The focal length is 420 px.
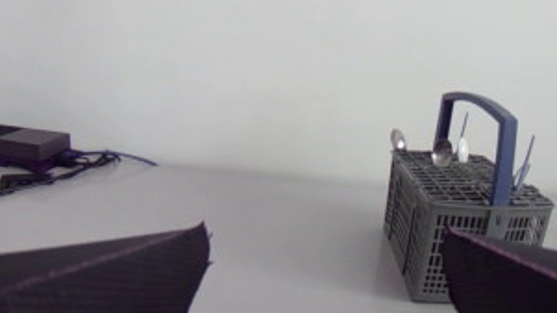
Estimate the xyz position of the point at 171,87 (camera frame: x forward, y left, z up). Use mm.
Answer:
(813, 216, 133)

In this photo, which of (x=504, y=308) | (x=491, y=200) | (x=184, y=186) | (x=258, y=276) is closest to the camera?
(x=504, y=308)

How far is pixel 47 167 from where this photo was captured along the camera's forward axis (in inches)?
28.70

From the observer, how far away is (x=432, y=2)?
27.87 inches

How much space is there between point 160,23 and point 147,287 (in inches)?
31.05

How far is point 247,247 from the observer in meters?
0.534

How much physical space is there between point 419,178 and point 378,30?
1.245 ft

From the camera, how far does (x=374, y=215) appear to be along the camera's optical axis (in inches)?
25.86

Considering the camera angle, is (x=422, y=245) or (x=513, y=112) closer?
(x=422, y=245)

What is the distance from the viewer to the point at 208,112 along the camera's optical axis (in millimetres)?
815

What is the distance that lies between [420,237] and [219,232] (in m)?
0.279

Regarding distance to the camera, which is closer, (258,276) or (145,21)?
(258,276)

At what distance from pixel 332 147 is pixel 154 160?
369mm

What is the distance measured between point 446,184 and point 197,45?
1.801 ft

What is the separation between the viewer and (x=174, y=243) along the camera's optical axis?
89mm

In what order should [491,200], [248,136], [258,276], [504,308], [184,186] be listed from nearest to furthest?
[504,308]
[491,200]
[258,276]
[184,186]
[248,136]

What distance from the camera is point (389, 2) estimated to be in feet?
2.359

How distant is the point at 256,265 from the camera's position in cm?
49.0

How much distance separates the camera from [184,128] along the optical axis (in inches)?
32.70

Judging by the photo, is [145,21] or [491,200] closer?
[491,200]

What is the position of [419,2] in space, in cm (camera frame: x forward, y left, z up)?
(71.1, -25.7, 28.6)

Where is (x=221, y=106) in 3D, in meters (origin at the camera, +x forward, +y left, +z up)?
(0.809, 0.113, 0.096)

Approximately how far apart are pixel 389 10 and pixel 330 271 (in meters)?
0.493
